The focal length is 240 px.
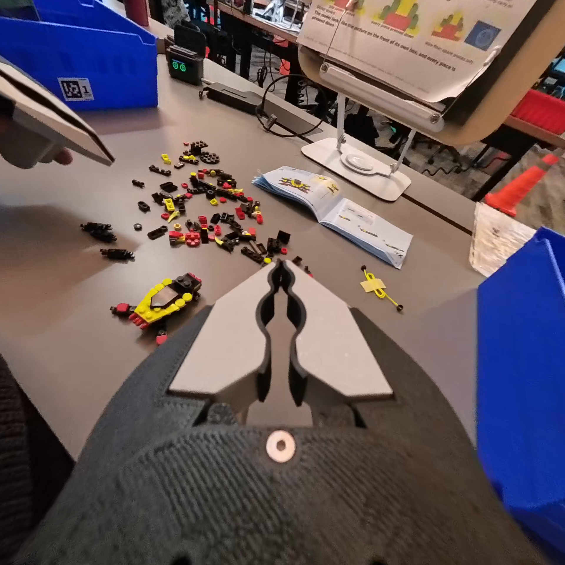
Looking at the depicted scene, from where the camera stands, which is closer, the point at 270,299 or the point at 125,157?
the point at 270,299

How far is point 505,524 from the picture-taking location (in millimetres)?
43

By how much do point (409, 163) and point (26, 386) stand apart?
308.0cm

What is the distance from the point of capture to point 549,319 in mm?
200

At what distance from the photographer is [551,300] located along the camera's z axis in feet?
0.68

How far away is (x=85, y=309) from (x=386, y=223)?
415 millimetres

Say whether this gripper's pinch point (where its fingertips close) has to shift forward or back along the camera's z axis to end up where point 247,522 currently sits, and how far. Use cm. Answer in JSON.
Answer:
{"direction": "back", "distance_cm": 11.2}

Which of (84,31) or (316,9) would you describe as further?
(316,9)

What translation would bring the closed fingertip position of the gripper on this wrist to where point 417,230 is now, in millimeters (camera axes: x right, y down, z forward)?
(236, -77, 263)

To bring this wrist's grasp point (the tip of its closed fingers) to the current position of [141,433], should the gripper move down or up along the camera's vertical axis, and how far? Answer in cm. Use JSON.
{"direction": "down", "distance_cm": 5.0}

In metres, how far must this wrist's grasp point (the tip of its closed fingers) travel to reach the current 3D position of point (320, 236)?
0.20

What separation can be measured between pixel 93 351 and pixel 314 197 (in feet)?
1.06

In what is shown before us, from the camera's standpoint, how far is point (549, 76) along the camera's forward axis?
4.357 feet

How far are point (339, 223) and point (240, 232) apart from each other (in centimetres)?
15.1

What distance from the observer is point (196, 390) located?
0.211 ft

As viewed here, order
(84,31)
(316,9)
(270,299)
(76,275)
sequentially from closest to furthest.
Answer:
(270,299)
(76,275)
(84,31)
(316,9)

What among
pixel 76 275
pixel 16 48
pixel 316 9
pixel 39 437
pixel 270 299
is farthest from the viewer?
pixel 316 9

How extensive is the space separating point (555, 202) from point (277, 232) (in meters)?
4.62

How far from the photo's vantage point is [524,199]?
288.6cm

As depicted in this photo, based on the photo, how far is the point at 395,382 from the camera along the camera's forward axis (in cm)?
6.7

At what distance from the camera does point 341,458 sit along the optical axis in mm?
48

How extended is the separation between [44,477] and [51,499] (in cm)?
1.3

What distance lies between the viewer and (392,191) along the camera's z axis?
0.48m

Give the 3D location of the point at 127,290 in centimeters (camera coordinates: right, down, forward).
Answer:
(-14.4, 0.7, 22.1)

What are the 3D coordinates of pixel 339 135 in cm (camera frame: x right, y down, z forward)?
(12.6, -32.6, 52.6)

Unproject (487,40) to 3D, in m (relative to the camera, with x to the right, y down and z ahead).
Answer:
(0.263, -0.311, 0.304)

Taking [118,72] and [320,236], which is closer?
[320,236]
